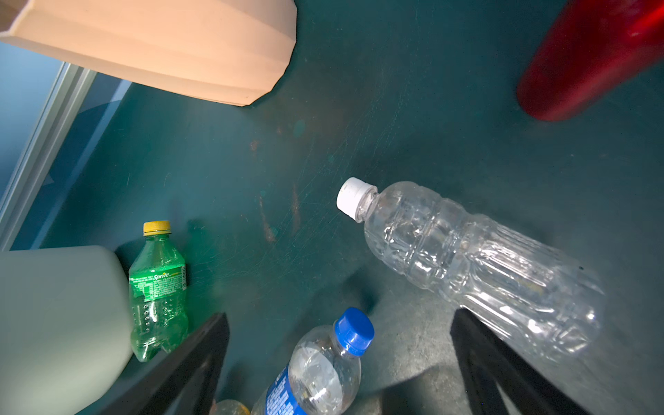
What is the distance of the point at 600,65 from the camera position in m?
0.109

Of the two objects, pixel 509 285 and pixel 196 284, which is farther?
pixel 196 284

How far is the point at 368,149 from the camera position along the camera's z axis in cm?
22.9

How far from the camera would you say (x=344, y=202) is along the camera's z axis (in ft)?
0.632

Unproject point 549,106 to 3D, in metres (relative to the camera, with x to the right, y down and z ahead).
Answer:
(0.145, -0.052, 0.155)

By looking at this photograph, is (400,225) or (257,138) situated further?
(257,138)

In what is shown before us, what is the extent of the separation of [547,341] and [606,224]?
9.6 cm

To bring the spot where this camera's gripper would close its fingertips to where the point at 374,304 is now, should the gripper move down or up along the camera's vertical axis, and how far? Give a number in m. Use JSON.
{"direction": "down", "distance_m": 0.051}

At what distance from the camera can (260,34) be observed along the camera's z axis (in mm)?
217

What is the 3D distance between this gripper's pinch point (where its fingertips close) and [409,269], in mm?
82

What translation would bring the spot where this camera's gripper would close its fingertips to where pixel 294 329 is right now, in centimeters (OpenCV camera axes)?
(-4.2, 9.4, 16.4)

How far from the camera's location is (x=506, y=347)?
69 millimetres

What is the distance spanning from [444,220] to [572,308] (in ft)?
0.230

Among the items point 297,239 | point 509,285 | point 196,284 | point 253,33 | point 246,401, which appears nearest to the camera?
point 509,285

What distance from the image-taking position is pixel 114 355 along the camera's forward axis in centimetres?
33.6

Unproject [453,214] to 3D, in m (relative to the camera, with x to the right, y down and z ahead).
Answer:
(0.079, 0.015, 0.152)

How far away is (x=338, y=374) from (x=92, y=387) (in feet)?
1.306

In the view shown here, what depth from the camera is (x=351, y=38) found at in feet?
0.793

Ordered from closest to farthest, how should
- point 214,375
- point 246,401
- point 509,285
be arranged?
point 214,375 → point 509,285 → point 246,401

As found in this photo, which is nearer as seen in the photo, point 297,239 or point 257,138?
point 297,239

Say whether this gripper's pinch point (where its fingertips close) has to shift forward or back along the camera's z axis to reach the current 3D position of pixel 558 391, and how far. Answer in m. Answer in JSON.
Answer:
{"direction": "back", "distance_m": 0.038}

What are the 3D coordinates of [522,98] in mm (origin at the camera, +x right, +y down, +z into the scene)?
(141, -64, 173)

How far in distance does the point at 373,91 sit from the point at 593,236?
0.197 metres

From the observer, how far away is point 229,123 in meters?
0.314

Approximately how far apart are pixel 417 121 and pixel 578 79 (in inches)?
4.05

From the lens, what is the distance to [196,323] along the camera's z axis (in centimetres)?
32.7

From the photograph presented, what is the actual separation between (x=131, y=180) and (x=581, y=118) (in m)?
0.590
